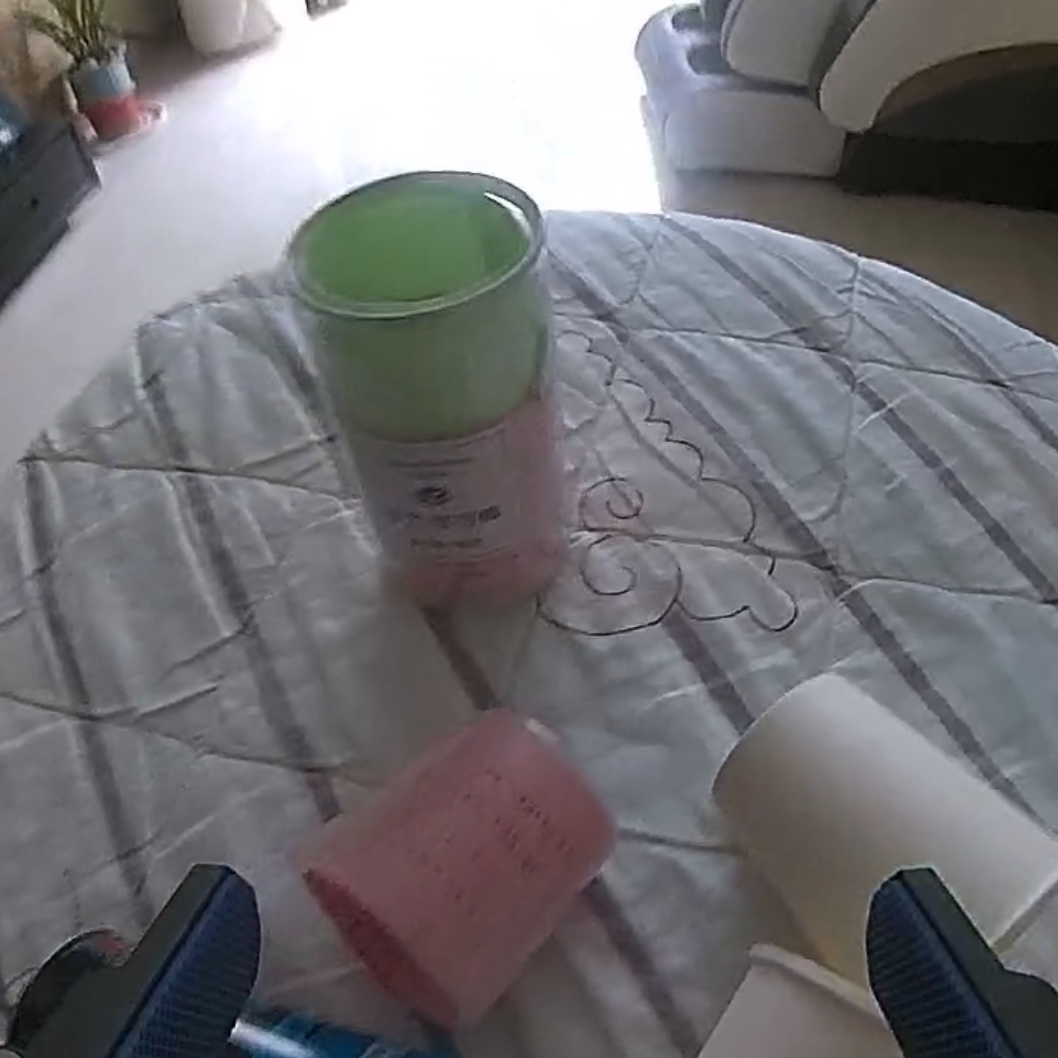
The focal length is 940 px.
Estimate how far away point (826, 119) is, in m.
1.463
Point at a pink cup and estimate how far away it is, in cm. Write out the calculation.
Location: (462, 862)
Edges: (401, 772), (533, 952)
Apparent size = sqrt((533 - 401)^2 + (952 - 772)^2) = 223 px
Physical size: about 5.6 cm
Distance = focal length * physical size / apparent size = 940 * 5.6 / 223 = 23.6 cm
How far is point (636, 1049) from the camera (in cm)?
23.9
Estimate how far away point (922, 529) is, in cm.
32.1
